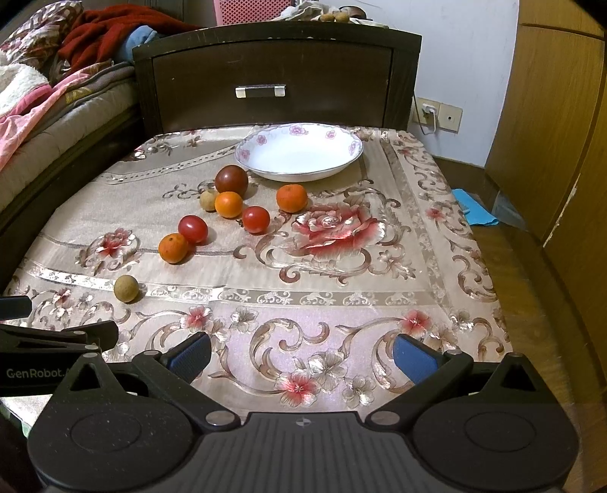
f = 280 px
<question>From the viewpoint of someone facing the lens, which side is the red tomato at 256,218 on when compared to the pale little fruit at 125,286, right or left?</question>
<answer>left</answer>
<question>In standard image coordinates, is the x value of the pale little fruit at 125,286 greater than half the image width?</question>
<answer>no</answer>
